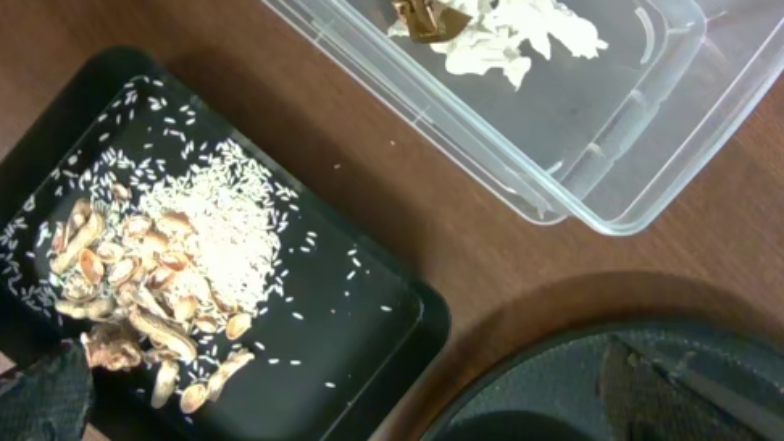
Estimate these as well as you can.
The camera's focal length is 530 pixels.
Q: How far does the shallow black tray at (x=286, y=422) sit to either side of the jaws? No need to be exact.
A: Left: 42 millimetres
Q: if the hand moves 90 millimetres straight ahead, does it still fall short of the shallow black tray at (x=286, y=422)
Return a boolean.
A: True
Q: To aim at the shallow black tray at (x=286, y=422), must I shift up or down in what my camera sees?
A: Down
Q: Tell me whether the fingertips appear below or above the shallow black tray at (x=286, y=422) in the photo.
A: Above
